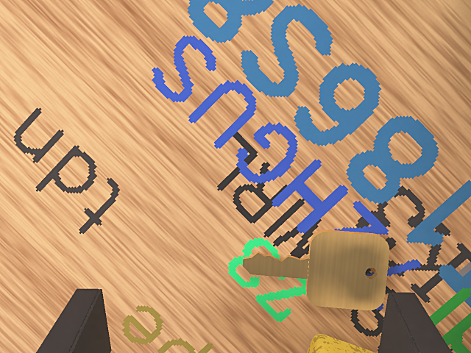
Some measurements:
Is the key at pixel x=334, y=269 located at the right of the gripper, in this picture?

yes

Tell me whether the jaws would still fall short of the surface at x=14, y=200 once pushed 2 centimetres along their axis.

yes

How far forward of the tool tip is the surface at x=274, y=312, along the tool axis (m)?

0.024 metres

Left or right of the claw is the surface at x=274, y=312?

right

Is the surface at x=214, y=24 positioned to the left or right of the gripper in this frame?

left

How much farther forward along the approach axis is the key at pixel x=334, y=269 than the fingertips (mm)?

25 millimetres

